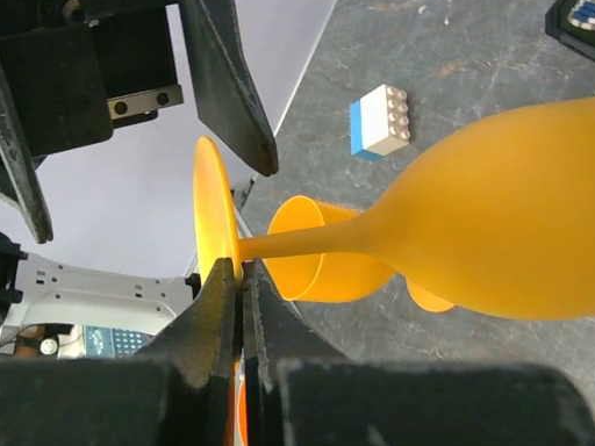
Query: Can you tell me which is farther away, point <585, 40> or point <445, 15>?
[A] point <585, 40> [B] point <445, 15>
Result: [B] point <445, 15>
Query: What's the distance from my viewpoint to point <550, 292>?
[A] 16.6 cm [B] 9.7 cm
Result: [A] 16.6 cm
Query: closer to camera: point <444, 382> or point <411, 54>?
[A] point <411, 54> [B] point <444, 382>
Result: [B] point <444, 382>
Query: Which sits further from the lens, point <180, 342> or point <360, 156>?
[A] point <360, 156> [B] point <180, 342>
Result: [A] point <360, 156>
